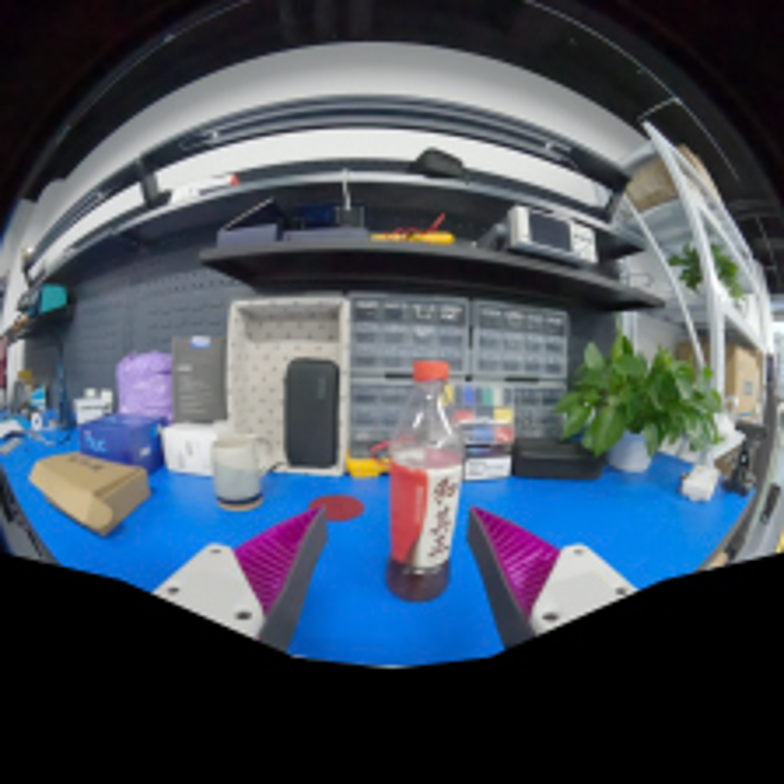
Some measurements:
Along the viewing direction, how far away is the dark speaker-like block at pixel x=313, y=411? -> 578 mm.
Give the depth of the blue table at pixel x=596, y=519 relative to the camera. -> 378 mm.
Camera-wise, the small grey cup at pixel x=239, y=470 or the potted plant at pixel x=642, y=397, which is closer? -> The small grey cup.
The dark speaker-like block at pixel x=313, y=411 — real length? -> 217 mm.
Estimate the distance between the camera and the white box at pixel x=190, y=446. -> 500 mm.
